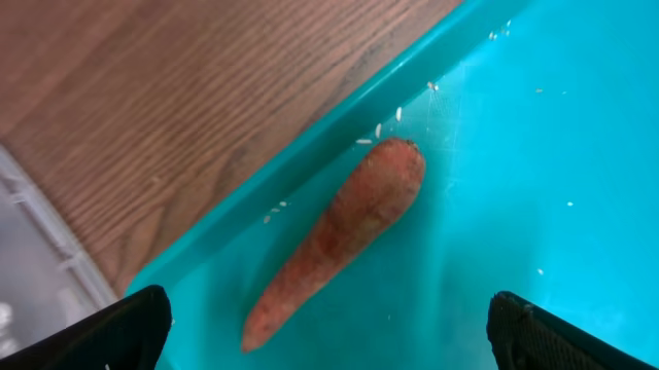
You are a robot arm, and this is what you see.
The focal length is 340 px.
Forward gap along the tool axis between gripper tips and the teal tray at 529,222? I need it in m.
0.051 m

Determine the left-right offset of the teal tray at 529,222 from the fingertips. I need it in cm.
8.7 cm to the right

